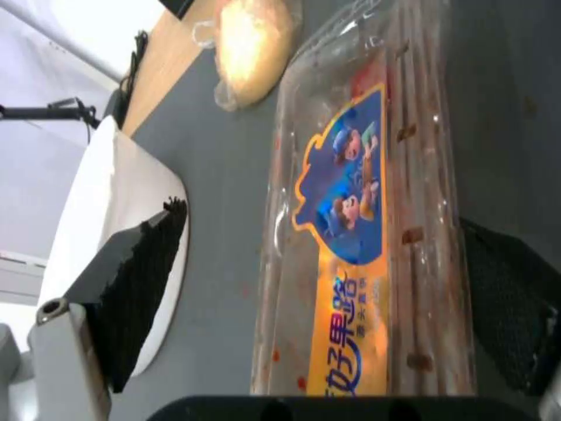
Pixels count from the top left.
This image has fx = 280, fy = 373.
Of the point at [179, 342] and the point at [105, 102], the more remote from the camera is the point at [105, 102].
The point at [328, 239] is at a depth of 13.9 centimetres.
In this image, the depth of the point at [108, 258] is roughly 8.7 centimetres.
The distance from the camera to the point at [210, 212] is 29.3 centimetres.
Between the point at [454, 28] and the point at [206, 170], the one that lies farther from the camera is the point at [206, 170].
